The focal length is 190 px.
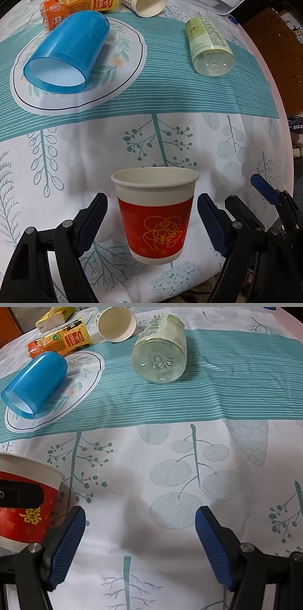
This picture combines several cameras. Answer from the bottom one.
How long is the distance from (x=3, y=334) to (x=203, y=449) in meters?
0.999

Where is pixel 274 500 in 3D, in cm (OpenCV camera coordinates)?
(11.0, 3.7, 14.3)

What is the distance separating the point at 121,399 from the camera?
0.228 metres

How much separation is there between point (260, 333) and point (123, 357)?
275mm

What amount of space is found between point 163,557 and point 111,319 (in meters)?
0.364

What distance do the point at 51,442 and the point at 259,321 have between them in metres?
0.484

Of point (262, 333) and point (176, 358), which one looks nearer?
point (176, 358)

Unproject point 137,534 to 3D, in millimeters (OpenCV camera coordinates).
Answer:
(-10, 63, 149)

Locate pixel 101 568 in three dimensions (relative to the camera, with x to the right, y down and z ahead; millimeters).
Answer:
(-40, 91, 138)

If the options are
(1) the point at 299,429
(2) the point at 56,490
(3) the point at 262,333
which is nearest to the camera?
(2) the point at 56,490

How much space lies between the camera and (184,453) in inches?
7.07

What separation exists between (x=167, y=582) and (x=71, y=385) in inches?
11.16

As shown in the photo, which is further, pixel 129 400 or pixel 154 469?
pixel 129 400

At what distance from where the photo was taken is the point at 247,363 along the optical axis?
0.233 m

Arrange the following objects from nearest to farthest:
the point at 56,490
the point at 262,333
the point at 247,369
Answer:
the point at 56,490, the point at 247,369, the point at 262,333

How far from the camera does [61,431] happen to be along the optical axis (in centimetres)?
21.8

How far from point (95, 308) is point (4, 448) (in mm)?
572

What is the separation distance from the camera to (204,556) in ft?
0.435

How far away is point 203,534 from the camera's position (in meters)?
0.103

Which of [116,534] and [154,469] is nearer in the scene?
[116,534]

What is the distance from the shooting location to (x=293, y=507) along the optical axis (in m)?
0.136

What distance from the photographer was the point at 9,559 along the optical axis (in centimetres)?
6.2

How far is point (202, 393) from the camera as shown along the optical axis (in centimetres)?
21.4
